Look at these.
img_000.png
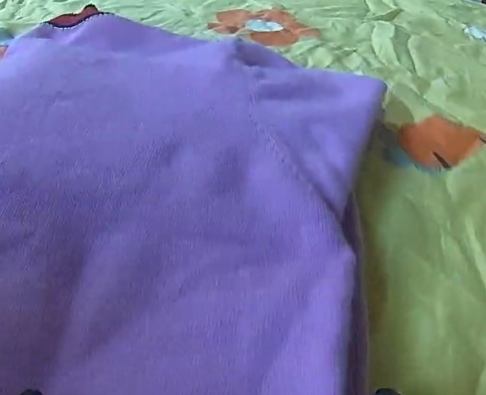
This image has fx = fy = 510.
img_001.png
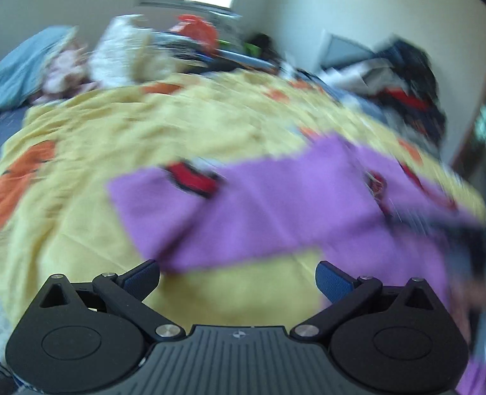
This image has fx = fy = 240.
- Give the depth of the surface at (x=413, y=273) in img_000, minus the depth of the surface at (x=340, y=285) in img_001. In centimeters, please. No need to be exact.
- 12cm.
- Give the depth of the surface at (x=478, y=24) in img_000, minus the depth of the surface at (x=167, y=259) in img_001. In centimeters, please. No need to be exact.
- 40cm.
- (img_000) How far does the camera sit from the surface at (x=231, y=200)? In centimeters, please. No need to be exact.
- 21cm.
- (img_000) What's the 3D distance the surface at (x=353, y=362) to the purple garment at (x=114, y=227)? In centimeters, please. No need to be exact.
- 10cm.
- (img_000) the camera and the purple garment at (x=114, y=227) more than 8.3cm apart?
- Yes.
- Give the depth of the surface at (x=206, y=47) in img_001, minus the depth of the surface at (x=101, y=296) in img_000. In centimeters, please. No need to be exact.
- 100cm.
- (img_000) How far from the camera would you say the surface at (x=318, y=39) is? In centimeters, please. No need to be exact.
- 43cm.
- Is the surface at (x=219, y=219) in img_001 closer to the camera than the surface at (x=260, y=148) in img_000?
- Yes.
